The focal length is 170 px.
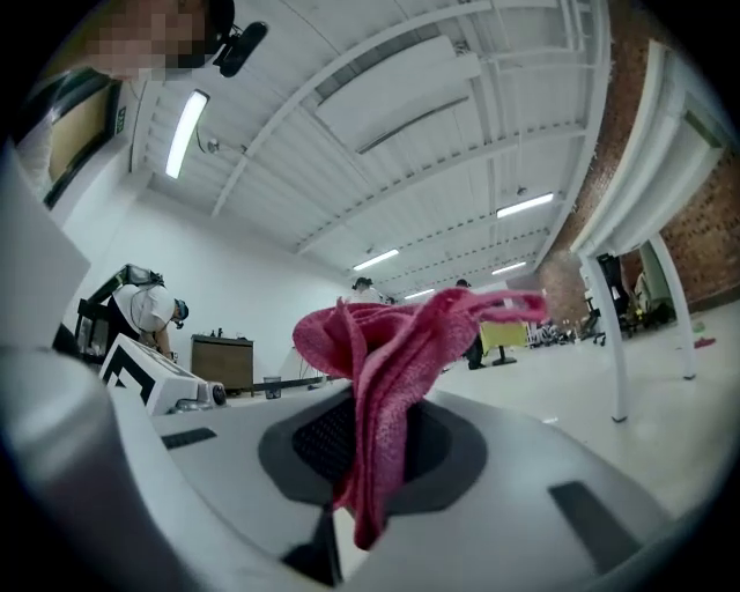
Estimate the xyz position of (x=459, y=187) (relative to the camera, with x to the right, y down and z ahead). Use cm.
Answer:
(142.7, -184.7, 251.5)

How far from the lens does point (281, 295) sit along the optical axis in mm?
3141

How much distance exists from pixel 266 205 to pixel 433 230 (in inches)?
130.37

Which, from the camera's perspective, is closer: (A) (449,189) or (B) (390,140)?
(B) (390,140)

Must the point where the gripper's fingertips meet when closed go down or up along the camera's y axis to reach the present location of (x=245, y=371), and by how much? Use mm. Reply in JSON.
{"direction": "down", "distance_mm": 925}

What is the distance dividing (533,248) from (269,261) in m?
7.117

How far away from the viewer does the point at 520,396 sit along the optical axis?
0.951m

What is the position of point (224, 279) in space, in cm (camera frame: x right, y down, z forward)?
(-241.5, -28.1, 229.0)

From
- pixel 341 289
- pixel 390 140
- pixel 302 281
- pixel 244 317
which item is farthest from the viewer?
pixel 341 289

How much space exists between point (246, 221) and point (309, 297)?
78.22 inches

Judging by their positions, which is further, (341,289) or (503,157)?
(341,289)

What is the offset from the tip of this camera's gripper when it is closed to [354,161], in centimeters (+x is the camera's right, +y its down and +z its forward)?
(-28.0, -190.7, 192.4)

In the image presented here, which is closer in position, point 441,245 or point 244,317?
point 244,317

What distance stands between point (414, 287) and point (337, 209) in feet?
14.702

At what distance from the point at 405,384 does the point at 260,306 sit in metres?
3.337

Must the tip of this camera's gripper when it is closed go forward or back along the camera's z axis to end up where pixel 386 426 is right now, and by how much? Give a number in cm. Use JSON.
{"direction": "back", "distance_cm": 3.8}

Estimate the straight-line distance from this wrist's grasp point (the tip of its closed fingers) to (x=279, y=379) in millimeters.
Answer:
2495

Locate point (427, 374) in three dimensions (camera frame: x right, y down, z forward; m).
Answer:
(0.023, 0.034, 0.072)

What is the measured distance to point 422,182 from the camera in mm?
2258

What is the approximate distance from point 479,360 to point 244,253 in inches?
172.40

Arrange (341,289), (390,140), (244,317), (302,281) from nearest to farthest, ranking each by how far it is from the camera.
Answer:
(390,140) → (244,317) → (302,281) → (341,289)

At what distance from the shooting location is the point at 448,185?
2.474 metres

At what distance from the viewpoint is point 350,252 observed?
4150 millimetres

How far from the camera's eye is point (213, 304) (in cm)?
206.6

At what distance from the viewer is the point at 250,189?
2093mm

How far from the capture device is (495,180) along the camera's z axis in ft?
7.555

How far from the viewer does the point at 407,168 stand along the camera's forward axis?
2192 mm
